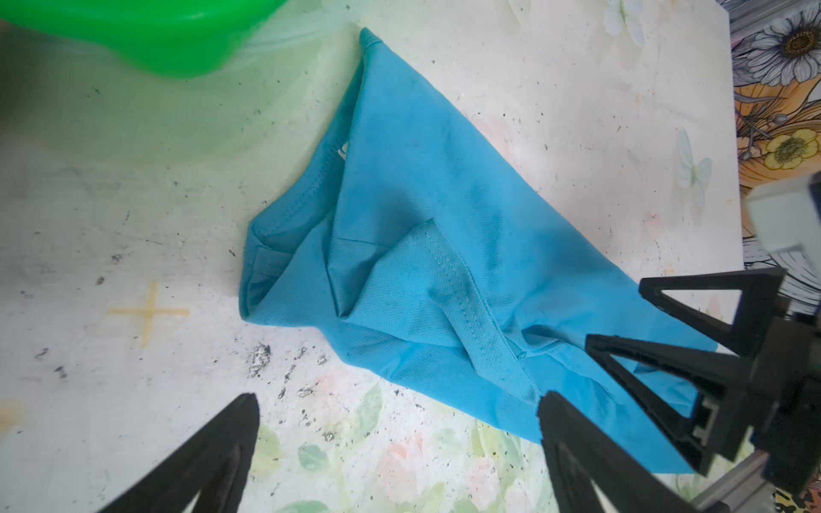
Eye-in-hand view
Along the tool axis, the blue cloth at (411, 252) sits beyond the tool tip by 3.6 inches.
